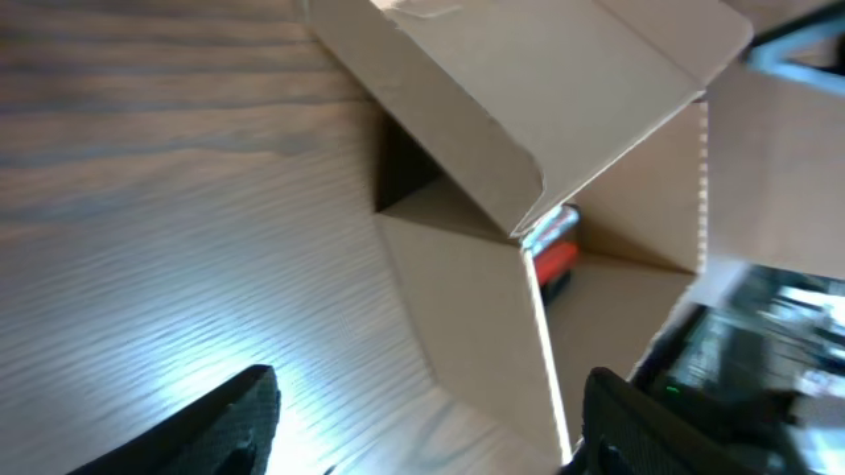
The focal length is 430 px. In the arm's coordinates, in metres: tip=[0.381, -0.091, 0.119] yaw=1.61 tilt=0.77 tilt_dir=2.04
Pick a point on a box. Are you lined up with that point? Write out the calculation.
Box: pixel (530, 86)
Where the gripper would land, going straight down: (227, 273)
Error right in the image ≈ 0.128 m
Error up in the image ≈ 0.090 m
Image right, in the arm's axes = (cos(yaw), sin(yaw)) = (cos(1.61), sin(1.61)) = (-0.039, 0.999)
Image up, in the arm's axes = (-sin(yaw), cos(yaw)) = (-0.999, -0.039)
Move = error right × image right + error up × image up = 0.128 × (-0.039, 0.999) + 0.090 × (-0.999, -0.039) = (-0.095, 0.124) m
Goal = tip + move = (0.381, -0.091) + (-0.095, 0.124) = (0.286, 0.033) m
Distance to move = √((-0.095)² + 0.124²) = 0.156 m
Lined up (within 0.02 m)? 0.156 ≥ 0.02, so no
